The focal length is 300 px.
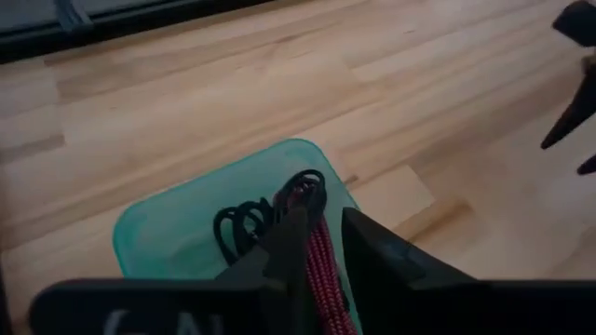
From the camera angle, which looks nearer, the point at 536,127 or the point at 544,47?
the point at 536,127

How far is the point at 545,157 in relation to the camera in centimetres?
30.7

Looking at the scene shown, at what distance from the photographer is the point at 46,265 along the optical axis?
20.3 cm

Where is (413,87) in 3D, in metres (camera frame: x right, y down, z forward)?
(0.123, -0.090, 0.327)

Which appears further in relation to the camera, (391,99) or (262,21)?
(262,21)

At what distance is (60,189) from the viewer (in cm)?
22.8

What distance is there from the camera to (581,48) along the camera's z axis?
0.403 meters

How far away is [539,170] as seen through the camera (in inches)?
11.71

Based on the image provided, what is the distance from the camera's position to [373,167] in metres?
0.274

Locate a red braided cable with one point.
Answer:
(323, 271)

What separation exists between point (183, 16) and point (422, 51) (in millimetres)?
275

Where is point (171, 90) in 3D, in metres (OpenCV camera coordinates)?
(-0.121, -0.076, 0.283)

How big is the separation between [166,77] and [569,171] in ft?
1.355

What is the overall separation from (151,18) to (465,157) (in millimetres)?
350

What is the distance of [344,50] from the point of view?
13.37 inches

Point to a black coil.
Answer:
(244, 226)

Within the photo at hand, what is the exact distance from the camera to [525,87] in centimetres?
35.2

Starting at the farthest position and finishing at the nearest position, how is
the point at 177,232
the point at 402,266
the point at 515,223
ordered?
the point at 515,223, the point at 177,232, the point at 402,266

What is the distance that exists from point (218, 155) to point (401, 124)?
0.591 feet
